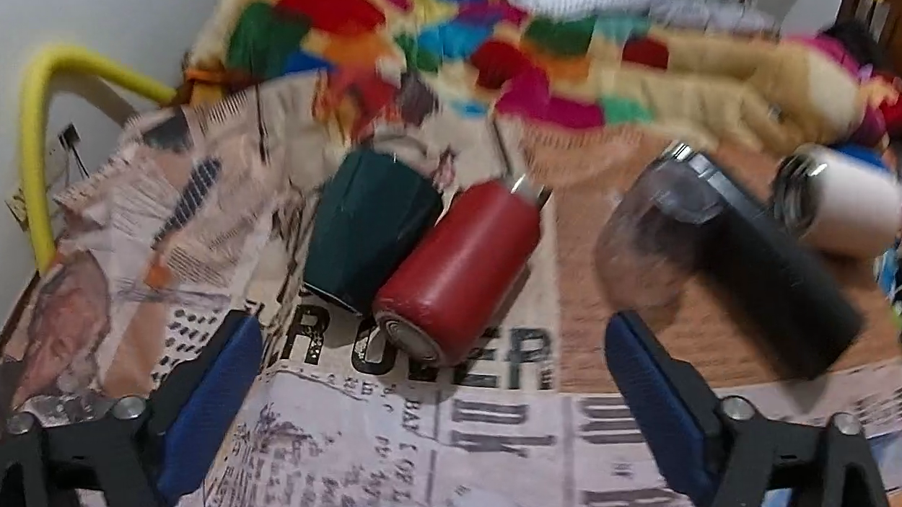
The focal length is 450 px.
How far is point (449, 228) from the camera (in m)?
0.255
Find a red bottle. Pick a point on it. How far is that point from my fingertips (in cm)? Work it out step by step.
Where the fingertips would meet: pixel (432, 309), depth ≈ 13.1 cm
Red bottle: pixel (434, 306), depth ≈ 21.9 cm
Forward = object depth - fingertip depth = 21.9 - 13.1 = 8.8 cm
Right of the fingertips ≈ 0.1 cm
Down from the fingertips ≈ 2.2 cm
Distance = sqrt(forward^2 + right^2 + down^2) = sqrt(8.8^2 + 0.1^2 + 2.2^2) = 9.1 cm
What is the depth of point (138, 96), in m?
1.208
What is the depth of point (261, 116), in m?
0.567
